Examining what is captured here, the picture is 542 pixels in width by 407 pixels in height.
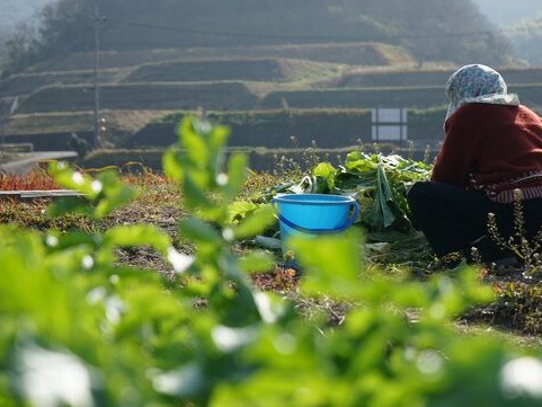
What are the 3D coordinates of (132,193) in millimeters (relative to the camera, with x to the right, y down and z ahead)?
(-173, -13, 1301)

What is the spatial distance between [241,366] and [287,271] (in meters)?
3.39

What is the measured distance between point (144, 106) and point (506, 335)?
6092cm

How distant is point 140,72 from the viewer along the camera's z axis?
232ft

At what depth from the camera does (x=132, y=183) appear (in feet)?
26.0

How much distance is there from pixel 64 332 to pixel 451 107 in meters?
4.54

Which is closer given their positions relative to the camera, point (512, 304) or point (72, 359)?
point (72, 359)

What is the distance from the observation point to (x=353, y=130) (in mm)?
52662

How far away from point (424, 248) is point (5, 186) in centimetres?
334

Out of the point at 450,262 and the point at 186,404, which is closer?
the point at 186,404

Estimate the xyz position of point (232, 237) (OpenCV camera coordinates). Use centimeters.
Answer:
(-5, 4, 127)

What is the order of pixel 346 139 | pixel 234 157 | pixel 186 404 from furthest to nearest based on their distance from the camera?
pixel 346 139 → pixel 186 404 → pixel 234 157

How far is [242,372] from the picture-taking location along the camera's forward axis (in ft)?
2.78

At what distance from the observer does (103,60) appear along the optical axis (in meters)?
78.3

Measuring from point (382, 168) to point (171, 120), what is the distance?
4972cm

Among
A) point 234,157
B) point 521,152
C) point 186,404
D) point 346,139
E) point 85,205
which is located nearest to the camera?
point 234,157

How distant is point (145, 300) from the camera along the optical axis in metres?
0.98

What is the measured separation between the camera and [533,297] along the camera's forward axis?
378 cm

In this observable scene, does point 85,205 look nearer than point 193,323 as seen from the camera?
No

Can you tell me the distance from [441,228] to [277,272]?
3.93 ft

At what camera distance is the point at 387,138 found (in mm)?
50461

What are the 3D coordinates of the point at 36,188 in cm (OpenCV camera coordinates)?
(-168, -10, 749)

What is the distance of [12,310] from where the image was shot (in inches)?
30.9
